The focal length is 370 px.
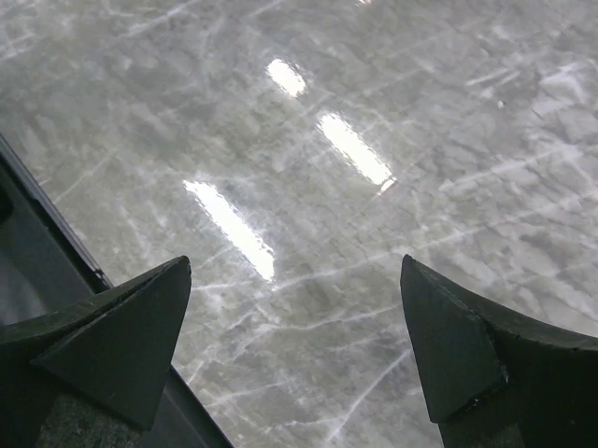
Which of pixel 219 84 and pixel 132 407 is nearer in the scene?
pixel 132 407

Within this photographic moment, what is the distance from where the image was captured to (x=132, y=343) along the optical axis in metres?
0.10

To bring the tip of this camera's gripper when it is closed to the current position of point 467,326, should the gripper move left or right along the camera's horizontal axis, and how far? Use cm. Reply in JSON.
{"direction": "right", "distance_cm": 4.4}

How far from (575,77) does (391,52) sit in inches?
4.07

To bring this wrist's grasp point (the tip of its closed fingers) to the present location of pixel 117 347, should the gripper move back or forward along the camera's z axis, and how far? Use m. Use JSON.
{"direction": "back", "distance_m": 0.056}

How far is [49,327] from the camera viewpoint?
79 millimetres

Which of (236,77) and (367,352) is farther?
(236,77)

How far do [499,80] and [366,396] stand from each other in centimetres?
19.9

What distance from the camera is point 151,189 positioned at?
0.24 meters

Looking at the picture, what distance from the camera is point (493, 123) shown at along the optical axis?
210mm

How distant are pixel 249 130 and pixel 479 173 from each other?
141 mm

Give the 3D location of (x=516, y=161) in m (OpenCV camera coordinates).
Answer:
(0.119, -0.035, 0.207)

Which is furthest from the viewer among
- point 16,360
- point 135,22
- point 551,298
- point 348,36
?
point 135,22

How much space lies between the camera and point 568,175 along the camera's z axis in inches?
7.98

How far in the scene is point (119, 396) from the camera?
3.73 inches

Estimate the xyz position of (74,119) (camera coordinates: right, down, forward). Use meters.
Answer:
(-0.162, -0.072, 0.254)

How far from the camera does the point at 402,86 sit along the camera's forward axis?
0.22 meters

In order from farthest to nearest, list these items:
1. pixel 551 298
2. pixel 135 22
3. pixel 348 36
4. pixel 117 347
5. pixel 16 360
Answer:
pixel 135 22, pixel 348 36, pixel 551 298, pixel 117 347, pixel 16 360

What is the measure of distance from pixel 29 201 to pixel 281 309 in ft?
0.64

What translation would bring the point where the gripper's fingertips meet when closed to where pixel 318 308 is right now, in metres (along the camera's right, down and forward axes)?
(0.012, 0.033, 0.070)

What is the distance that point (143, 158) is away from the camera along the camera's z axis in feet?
0.80

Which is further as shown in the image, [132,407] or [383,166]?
[383,166]

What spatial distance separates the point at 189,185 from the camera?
0.779 feet

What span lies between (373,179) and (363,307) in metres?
0.08

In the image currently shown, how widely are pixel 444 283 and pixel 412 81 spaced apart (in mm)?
149

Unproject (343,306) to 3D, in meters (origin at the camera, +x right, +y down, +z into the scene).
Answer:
(0.022, 0.050, 0.217)

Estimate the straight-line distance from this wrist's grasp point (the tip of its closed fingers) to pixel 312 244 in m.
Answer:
0.07
